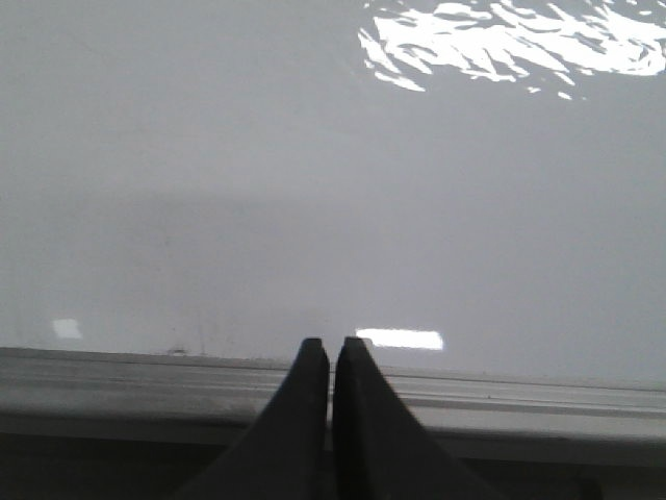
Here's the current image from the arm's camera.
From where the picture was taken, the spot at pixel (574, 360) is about 6.7 inches away.
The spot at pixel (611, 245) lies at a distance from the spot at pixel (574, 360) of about 1.6 inches.
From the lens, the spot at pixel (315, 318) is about 6.8 inches away.
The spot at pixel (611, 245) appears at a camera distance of 6.8 inches.
